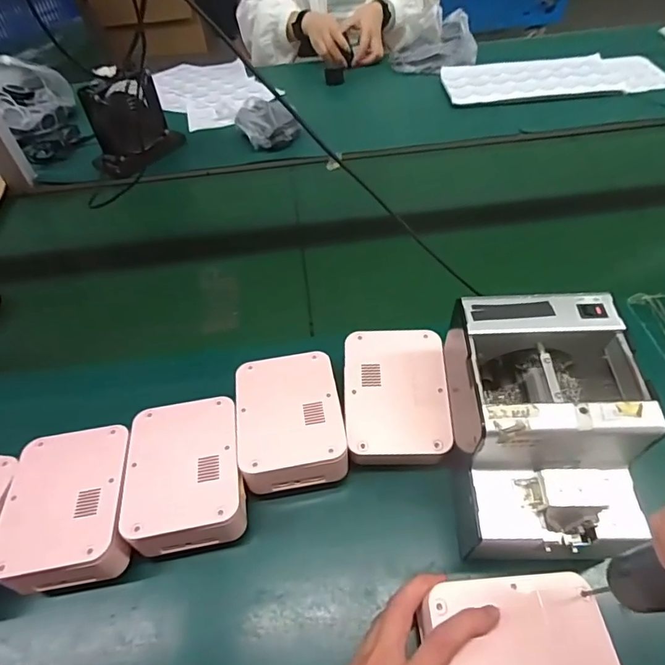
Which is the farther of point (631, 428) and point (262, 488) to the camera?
point (262, 488)

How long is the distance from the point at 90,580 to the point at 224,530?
0.12 metres

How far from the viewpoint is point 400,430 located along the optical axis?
0.43 meters

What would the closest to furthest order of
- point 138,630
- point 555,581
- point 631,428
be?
point 631,428 → point 555,581 → point 138,630

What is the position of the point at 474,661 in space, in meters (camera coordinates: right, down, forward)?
(0.096, 0.223, 0.315)

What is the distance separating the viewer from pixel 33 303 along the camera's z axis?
0.63 m

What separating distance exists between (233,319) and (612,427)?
0.44 meters

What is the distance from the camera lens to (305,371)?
0.47 metres

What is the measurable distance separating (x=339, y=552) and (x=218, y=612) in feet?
0.37

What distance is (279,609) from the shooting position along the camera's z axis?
0.40 m

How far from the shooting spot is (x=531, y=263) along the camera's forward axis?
0.85 metres

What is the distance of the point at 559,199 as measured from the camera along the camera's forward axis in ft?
2.69

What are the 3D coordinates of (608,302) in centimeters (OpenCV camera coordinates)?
(22.2, -2.4, 37.5)

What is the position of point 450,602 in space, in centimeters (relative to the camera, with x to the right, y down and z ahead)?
(8.5, 19.5, 33.6)

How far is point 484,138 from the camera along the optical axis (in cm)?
82.4

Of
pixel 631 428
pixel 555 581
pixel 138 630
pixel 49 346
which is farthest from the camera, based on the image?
pixel 49 346

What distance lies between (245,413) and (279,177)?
0.49 m

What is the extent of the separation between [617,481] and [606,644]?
0.368ft

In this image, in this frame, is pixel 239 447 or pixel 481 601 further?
pixel 239 447

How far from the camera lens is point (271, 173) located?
0.81 m

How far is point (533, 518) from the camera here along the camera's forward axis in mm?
352

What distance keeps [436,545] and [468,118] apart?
76.2cm
